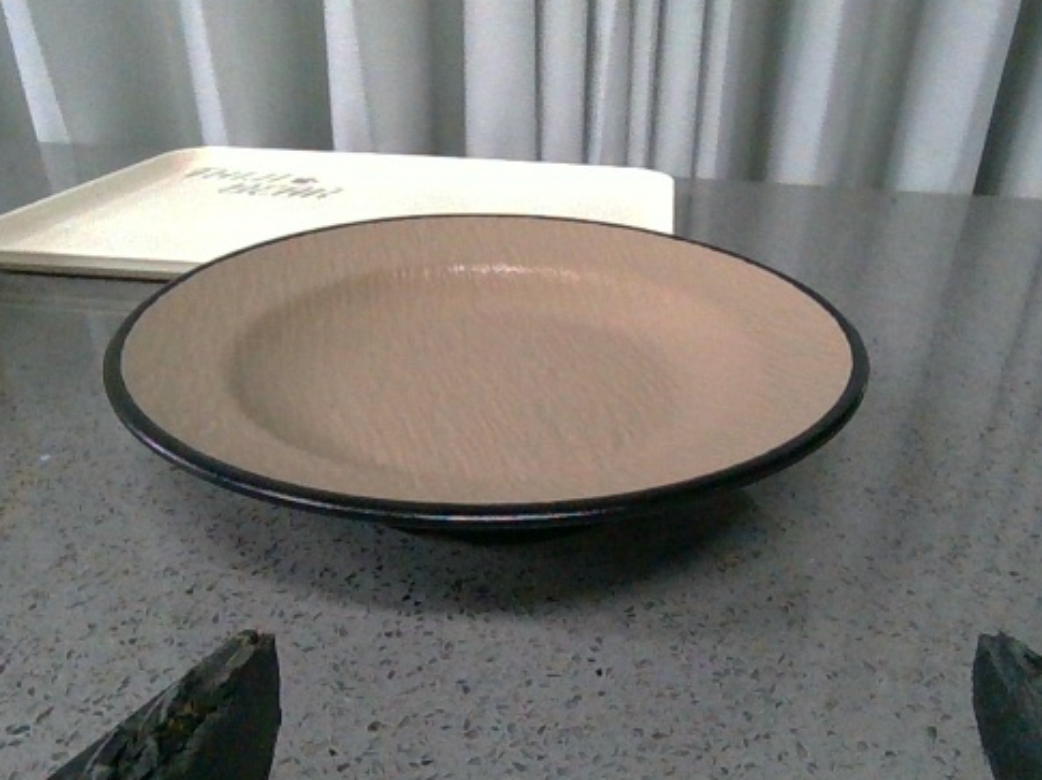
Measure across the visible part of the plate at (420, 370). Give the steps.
Physical size ≈ 20.4 cm
Edge pixels: (106, 372), (866, 372)
Size in pixels = 866 - 106 = 760 px
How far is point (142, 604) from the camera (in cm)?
22.1
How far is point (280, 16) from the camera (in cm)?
68.6
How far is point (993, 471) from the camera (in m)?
0.29
